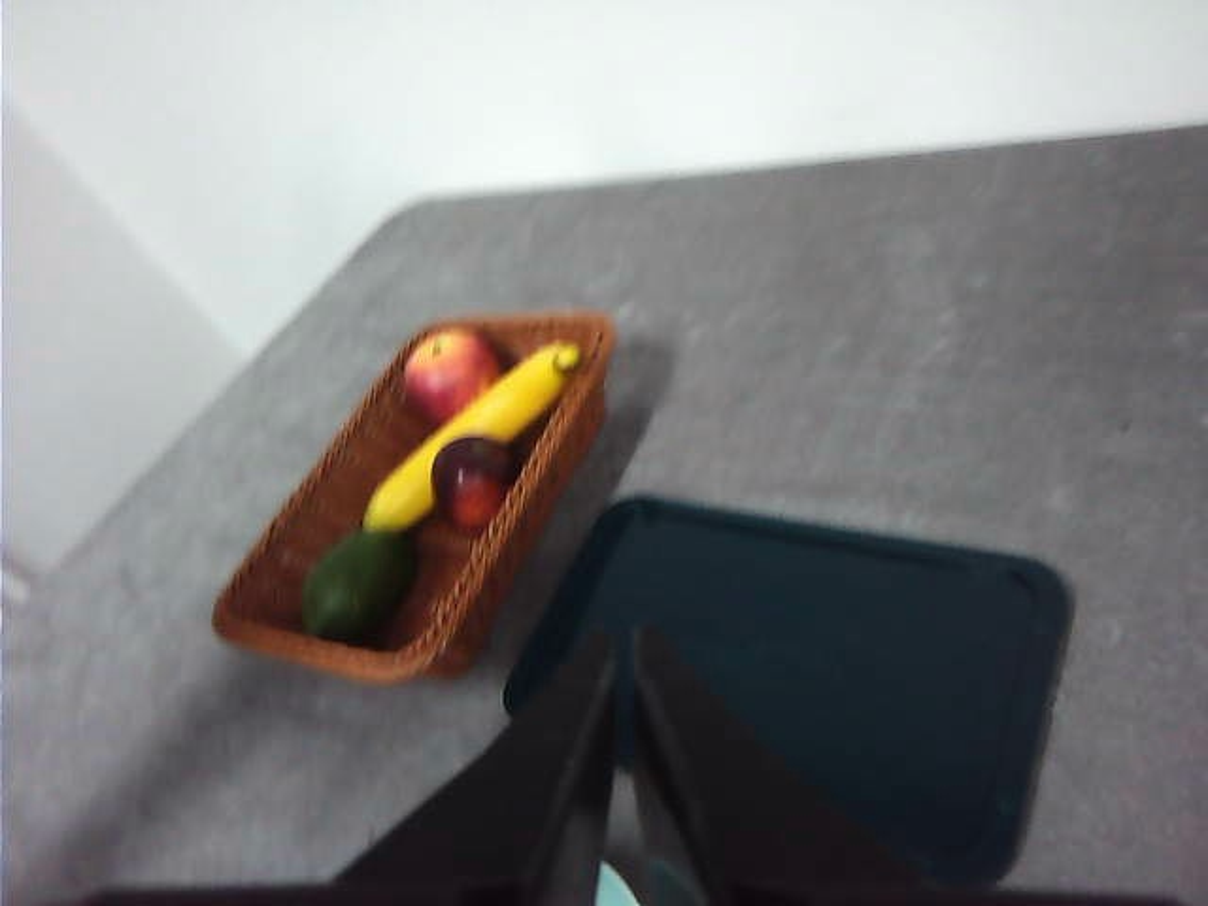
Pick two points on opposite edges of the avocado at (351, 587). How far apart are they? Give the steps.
Physical size ~ 6.3 cm
Edges: (304, 587), (410, 587)
Apparent size = 410 - 304 = 106 px
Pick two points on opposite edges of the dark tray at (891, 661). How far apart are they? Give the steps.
Physical size ~ 26.8 cm
Edges: (573, 565), (1040, 741)
Apparent size = sqrt((1040 - 573)**2 + (741 - 565)**2) = 499 px
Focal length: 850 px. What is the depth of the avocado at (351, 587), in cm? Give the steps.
Distance = focal length * physical size / apparent size = 850 * 6.3 / 106 = 50.5 cm
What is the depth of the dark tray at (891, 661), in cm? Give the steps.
Distance = focal length * physical size / apparent size = 850 * 26.8 / 499 = 45.7 cm
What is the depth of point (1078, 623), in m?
0.40
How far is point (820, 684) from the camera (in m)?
0.42
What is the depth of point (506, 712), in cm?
47.9
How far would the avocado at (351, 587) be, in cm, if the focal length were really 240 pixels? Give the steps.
Distance = focal length * physical size / apparent size = 240 * 6.3 / 106 = 14.3 cm
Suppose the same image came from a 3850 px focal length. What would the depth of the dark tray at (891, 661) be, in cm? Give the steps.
Distance = focal length * physical size / apparent size = 3850 * 26.8 / 499 = 206.8 cm
